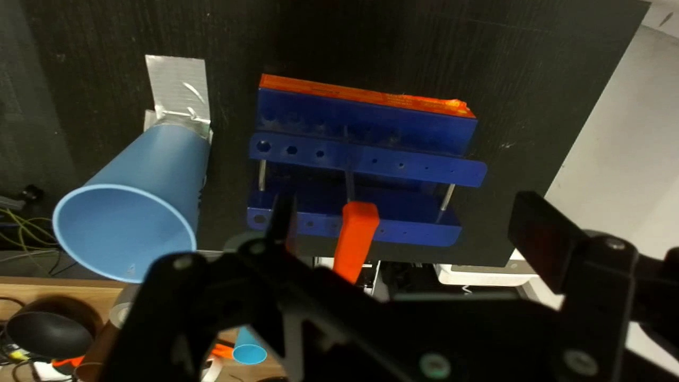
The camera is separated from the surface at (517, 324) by 86 millimeters.
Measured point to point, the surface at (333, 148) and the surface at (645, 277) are 226 millimeters apart.
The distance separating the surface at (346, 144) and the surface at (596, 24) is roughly 237 millimeters.
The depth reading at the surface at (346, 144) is 309 millimeters.
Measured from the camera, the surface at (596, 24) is 330 millimeters away.
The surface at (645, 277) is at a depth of 109 millimeters.
